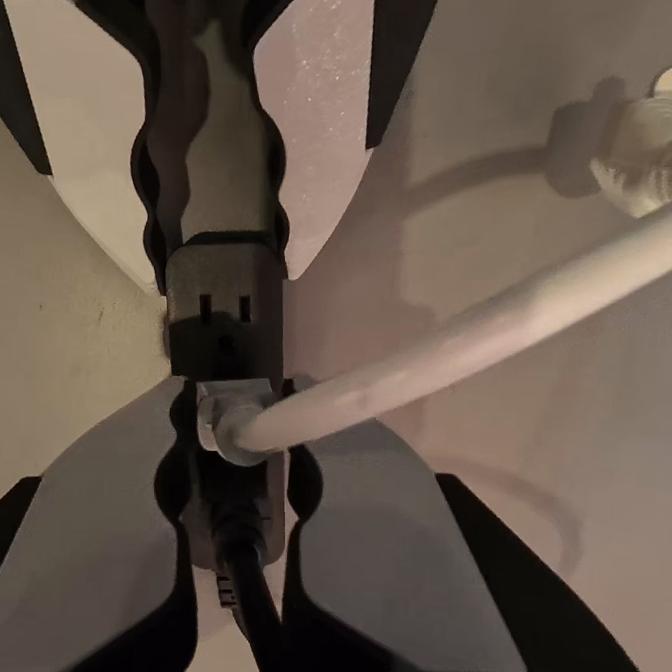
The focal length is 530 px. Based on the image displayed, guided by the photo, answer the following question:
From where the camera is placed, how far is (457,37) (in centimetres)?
20.1

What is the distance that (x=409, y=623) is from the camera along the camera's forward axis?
0.221ft

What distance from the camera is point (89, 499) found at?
0.266 feet

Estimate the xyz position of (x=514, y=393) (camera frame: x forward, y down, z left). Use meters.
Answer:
(0.226, 0.025, -0.069)

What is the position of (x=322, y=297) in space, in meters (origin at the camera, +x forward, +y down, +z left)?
(0.204, -0.013, 0.007)

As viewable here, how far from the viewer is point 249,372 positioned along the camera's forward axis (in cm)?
17.7

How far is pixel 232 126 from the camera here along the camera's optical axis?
0.189m

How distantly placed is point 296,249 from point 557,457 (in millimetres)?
144

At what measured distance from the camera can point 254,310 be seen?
0.173 metres

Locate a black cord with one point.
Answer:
[256,604]

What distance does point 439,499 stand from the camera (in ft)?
0.298

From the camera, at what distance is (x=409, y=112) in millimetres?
201

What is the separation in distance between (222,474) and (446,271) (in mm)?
114

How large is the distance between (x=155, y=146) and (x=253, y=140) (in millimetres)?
33
